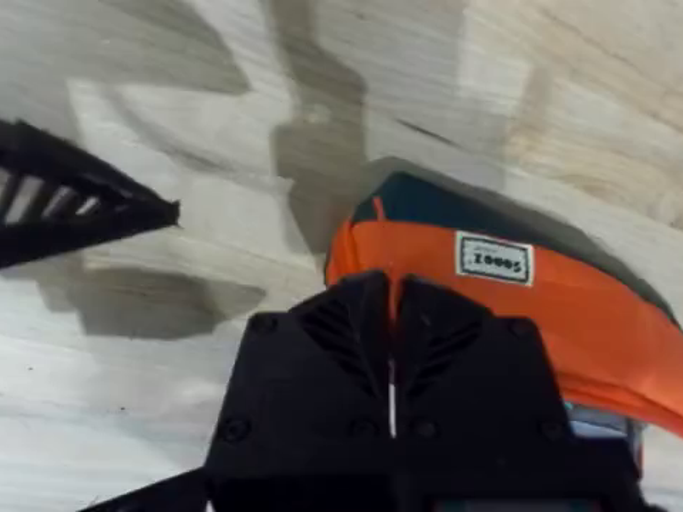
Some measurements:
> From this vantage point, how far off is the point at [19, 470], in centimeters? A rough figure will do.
Estimated at 35 cm.
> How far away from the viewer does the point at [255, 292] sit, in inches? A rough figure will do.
11 in or so.
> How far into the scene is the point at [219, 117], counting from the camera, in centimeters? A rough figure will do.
Around 23 cm.
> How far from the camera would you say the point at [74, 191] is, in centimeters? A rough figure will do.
Close to 12 cm.
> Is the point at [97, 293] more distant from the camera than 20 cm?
yep
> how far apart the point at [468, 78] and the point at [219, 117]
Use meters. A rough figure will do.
Close to 0.11 m.
